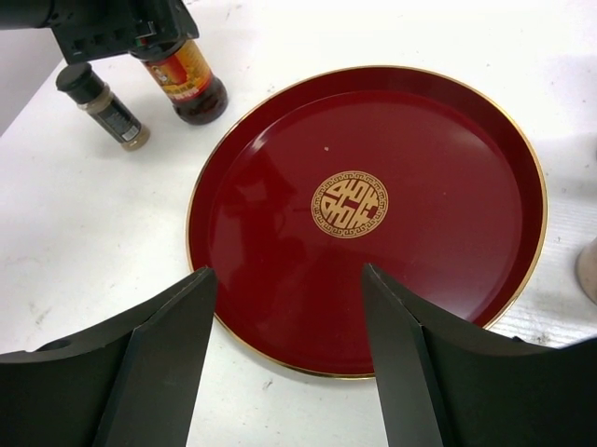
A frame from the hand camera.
Operator: The small dark bottle at pixel [177, 65], relative to the gripper: left side or right side?
Robot: Left
Operator: Find the left/right offset of the small black-capped bottle at pixel [77, 79] relative to the tips of the gripper. I need it in inches.
Robot: 8.6 inches to the left
Operator: How far must the end effector move forward until its tips are level with the small dark bottle at pixel [177, 65], in inches?
Robot: Approx. 11.0 inches
Operator: Report the distance the small black-capped bottle at pixel [77, 79] lies ahead of the fingertips along the gripper's heading. I need it in inches.
Robot: Approx. 10.7 inches
